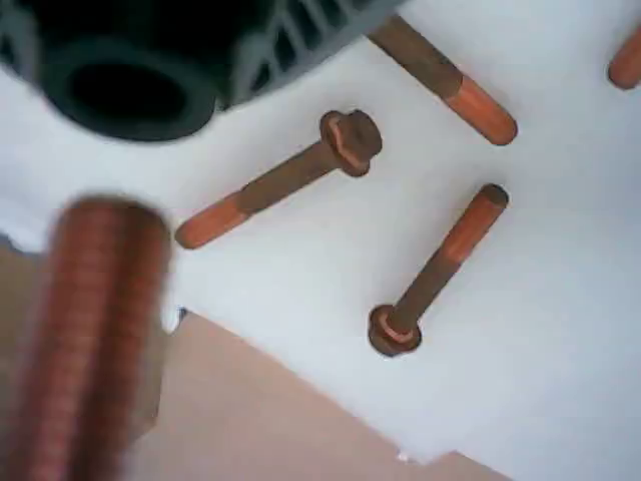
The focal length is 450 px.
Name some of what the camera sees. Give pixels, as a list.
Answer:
- threaded copper shank [91,331]

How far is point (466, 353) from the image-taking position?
0.881ft

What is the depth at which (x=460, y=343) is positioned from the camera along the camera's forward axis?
0.266 meters
